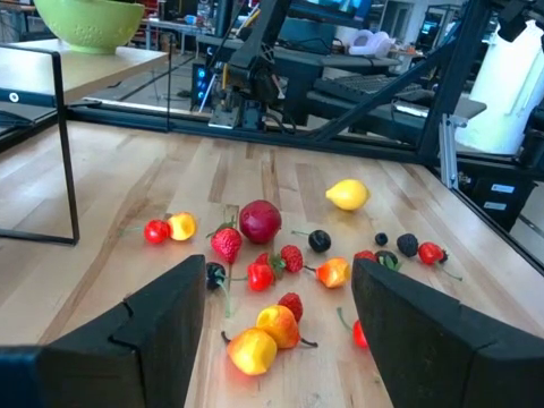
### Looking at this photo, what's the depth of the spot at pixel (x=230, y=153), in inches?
25.5in.

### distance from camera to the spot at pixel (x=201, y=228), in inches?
17.0in.

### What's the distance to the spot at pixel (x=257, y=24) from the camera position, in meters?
0.644m.

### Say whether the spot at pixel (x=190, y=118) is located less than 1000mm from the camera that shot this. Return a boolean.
True

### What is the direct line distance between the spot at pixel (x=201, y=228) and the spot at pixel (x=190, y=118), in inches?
15.3in.

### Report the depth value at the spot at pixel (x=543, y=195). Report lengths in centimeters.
95.6cm.

